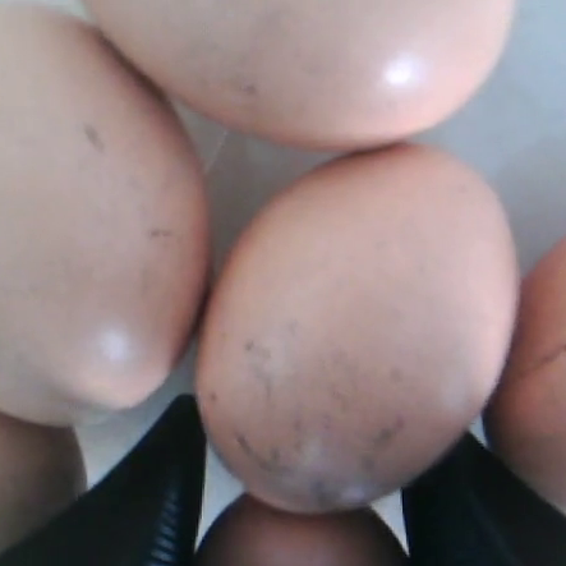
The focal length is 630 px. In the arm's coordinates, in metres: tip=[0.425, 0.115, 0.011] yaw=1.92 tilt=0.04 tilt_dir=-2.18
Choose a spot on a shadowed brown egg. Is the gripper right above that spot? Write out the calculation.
Shadowed brown egg: at (300, 561)
Going straight down, the gripper lands at: (308, 441)
Gap right in the image ≈ 0.000 m
Gap up in the image ≈ 0.003 m
Image right, in the arm's axes = (cos(yaw), sin(yaw)) = (cos(1.92), sin(1.92)) = (-0.342, 0.940)
Image up, in the arm's axes = (-sin(yaw), cos(yaw)) = (-0.940, -0.342)
Move = gap right * image right + gap up * image up = 0.000 * (-0.342, 0.940) + 0.003 * (-0.940, -0.342) = (-0.003, -0.001) m
New position = tip + move = (0.425, 0.115) + (-0.003, -0.001) = (0.422, 0.114) m
Distance to move = sqrt((-0.003)^2 + (-0.001)^2) = 0.003 m
Lined up (within 0.02 m)? 0.003 < 0.02, so yes
